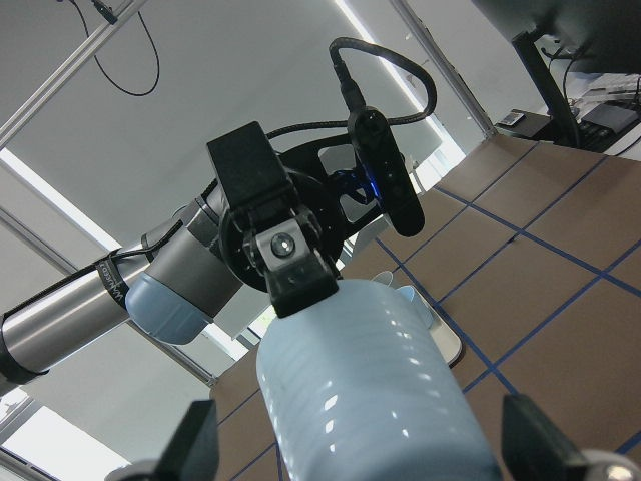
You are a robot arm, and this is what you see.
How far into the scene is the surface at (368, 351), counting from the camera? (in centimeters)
15.9
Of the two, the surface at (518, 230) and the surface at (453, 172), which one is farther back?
surface at (453, 172)
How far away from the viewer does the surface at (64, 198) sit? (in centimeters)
211.1
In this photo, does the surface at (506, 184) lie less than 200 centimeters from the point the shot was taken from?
yes
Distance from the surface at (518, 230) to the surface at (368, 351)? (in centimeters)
93.6
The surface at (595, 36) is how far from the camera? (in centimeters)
97.2
